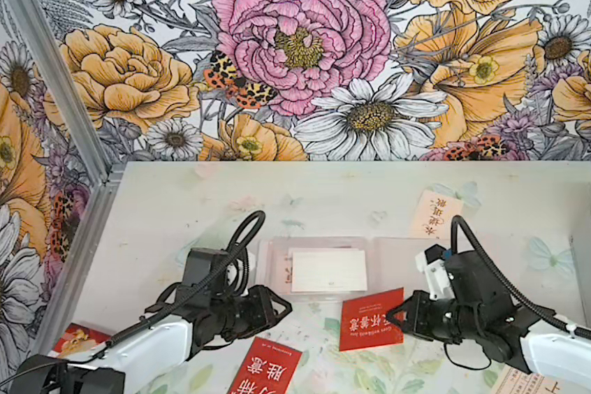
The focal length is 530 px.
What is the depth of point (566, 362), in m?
0.590
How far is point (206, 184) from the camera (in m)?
1.221
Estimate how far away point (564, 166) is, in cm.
127.0
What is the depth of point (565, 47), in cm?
104.6
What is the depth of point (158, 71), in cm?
108.2
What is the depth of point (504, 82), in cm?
110.2
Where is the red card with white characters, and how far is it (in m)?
(258, 390), 0.899 m
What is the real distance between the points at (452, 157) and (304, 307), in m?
0.535
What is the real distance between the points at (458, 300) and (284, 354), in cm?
35.5
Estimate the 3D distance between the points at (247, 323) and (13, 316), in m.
0.451
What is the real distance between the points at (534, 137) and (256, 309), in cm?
78.6
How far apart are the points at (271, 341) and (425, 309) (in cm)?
31.0
